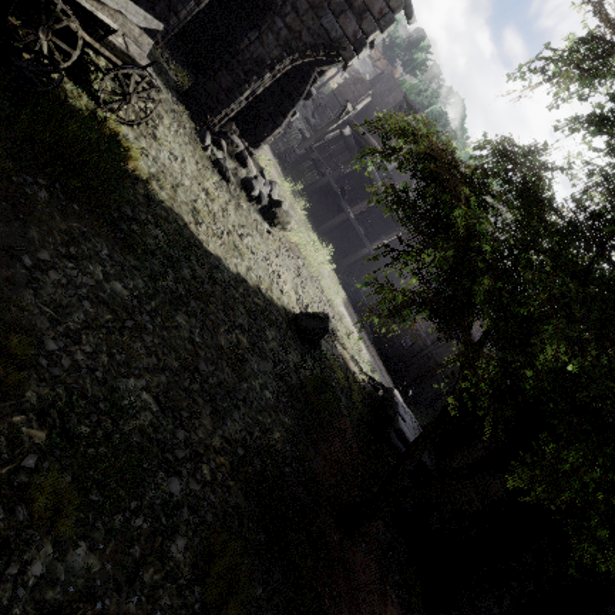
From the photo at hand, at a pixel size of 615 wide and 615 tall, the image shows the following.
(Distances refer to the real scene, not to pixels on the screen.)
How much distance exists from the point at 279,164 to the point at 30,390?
22572mm

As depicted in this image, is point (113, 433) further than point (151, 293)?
No

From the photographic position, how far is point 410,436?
15.5 m

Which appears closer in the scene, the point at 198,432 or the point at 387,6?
the point at 198,432

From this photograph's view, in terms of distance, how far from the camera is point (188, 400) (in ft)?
23.0

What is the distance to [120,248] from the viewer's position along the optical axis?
7515mm

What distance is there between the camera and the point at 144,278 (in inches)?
303

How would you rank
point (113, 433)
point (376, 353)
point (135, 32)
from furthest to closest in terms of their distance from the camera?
point (376, 353) > point (135, 32) > point (113, 433)

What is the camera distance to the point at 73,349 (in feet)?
18.1

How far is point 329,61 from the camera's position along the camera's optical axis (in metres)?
16.4

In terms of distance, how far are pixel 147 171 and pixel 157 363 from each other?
488 centimetres

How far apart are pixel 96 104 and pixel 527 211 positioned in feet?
29.1

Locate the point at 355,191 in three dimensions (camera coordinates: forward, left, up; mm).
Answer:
(28634, -2918, 7023)

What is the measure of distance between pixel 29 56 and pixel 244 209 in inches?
277

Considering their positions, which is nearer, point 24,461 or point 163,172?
point 24,461

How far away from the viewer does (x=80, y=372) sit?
17.8ft

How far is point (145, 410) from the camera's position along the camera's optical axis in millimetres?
6051

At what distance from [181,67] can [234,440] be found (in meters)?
13.1

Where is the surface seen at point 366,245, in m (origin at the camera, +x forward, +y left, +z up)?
(26.58, -3.39, 3.46)

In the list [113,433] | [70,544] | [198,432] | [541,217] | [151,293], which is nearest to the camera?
[70,544]

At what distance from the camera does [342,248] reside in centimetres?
2906

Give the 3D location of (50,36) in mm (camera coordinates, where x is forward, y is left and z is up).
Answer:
(7975, 4355, 4555)

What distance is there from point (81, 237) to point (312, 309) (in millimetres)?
10062
